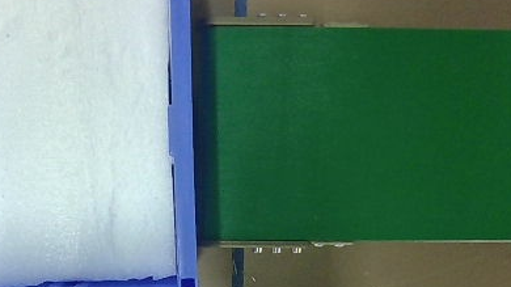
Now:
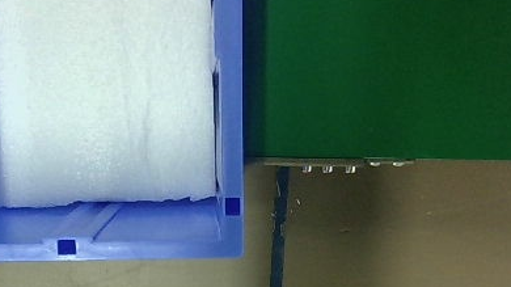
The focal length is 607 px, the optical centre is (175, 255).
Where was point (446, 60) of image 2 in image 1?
[375, 155]
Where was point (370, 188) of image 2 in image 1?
[316, 266]
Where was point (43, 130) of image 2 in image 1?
[16, 216]
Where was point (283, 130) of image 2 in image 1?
[235, 216]
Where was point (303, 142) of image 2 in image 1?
[253, 226]
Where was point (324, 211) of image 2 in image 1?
out of view
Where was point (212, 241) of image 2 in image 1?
out of view
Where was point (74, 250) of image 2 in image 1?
out of view
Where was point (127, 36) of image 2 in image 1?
[94, 132]
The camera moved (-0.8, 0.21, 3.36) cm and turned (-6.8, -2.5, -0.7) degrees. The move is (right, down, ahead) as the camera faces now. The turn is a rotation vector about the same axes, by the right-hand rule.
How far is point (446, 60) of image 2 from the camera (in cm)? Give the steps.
Same point in image 1: (375, 155)
Lens distortion: small
Corrected for the turn = (375, 155) rotated by (6.8, 2.5, 0.7) degrees = (412, 80)
Disparity in x = 412 - 446 = -34 px
Pixels from centre = 412 - 175 = 237 px
Depth = (focal length · move right - pixels from centre · move ahead) / disparity = (607 · (-0.8) - 237 · 3.36) / (-34) = (-485.6 - 796.32) / (-34) = -1281.92 / (-34) = 37.7 cm
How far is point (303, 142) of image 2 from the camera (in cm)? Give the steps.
Same point in image 1: (253, 226)
Lens distortion: small
Corrected for the turn = (253, 226) rotated by (6.8, 2.5, 0.7) degrees = (282, 154)
Disparity in x = 282 - 303 = -21 px
Pixels from centre = 282 - 175 = 107 px
Depth = (focal length · move right - pixels from centre · move ahead) / disparity = (607 · (-0.8) - 107 · 3.36) / (-21) = (-485.6 - 359.52) / (-21) = -845.12 / (-21) = 40.2 cm
